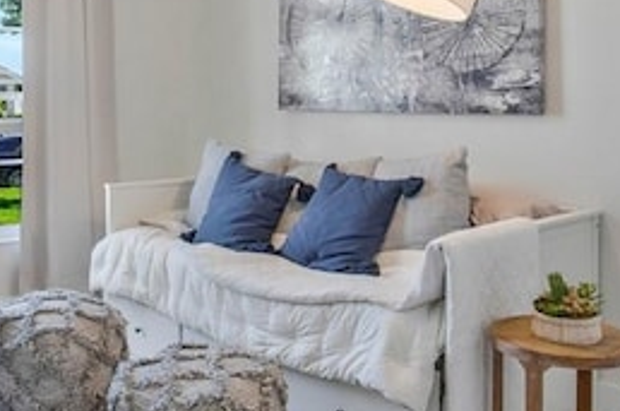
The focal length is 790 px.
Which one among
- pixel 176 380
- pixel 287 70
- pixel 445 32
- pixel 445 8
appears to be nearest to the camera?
pixel 176 380

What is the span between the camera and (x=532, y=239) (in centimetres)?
280

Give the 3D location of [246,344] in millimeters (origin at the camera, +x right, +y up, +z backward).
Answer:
(-246, -498, -2978)

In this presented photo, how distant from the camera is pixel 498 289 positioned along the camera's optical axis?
105 inches

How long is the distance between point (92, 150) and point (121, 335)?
167cm

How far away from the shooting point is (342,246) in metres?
3.11

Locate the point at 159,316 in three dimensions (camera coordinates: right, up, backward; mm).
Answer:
(-662, -473, -3465)

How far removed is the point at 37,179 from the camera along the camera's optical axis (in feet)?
13.7

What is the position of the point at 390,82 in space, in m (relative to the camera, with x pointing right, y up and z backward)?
(0.38, 0.60, -3.84)

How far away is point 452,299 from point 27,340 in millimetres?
1447

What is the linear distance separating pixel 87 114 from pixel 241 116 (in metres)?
0.92

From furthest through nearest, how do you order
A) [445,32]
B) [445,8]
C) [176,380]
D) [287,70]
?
[287,70] > [445,32] > [445,8] > [176,380]

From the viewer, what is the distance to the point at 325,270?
308 cm

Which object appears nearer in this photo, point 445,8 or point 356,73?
point 445,8

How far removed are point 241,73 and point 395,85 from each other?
3.83 ft

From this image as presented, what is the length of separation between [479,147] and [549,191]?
13.8 inches

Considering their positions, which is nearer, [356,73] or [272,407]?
[272,407]

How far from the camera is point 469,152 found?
3645 mm

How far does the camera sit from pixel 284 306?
9.39ft

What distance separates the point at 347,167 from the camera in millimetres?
3595

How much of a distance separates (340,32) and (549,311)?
206 centimetres

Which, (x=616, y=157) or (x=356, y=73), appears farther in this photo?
(x=356, y=73)

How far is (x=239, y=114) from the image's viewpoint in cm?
468
